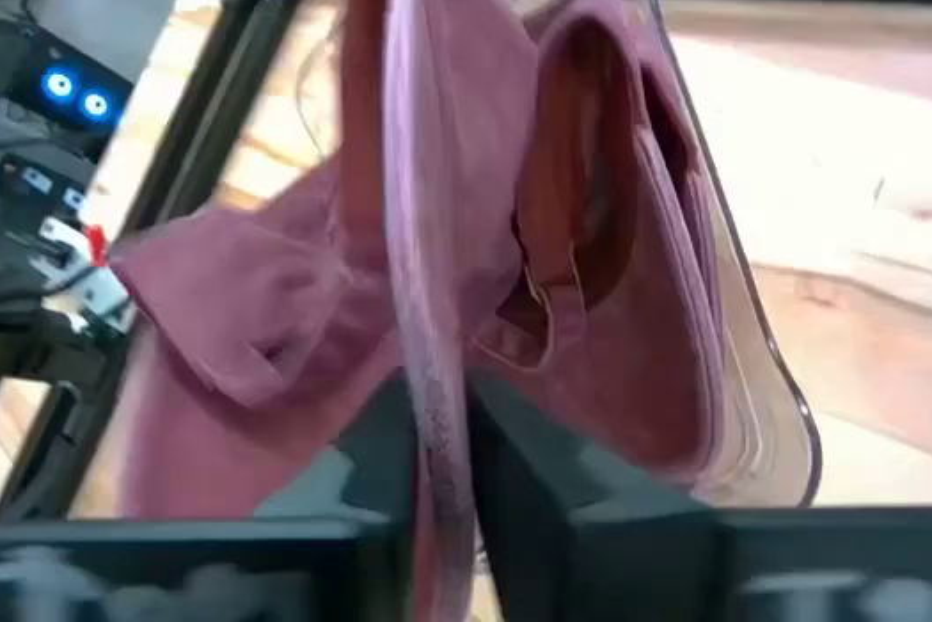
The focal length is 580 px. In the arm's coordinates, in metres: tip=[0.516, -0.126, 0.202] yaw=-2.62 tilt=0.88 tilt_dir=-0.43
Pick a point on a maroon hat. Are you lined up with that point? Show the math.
Maroon hat: at (423, 365)
Going straight down, the gripper lands at: (639, 447)
Gap right in the picture ~ 0.010 m (measured parallel to the ground, though from here the point appears left of the landing spot)
Gap up in the picture ~ 0.001 m
Picture right, in the arm's axes = (cos(yaw), sin(yaw)) = (cos(-2.62), sin(-2.62)) = (-0.867, -0.498)
Picture up, in the arm's axes = (-sin(yaw), cos(yaw)) = (0.498, -0.867)
Move = gap right * picture right + gap up * picture up = 0.010 * (-0.867, -0.498) + 0.001 * (0.498, -0.867) = (-0.008, -0.006) m
Target = tip + move = (0.516, -0.126) + (-0.008, -0.006) = (0.508, -0.132) m
Distance to move = sqrt((-0.008)**2 + (-0.006)**2) = 0.010 m
Lined up (within 0.02 m)? 0.010 < 0.02, so yes
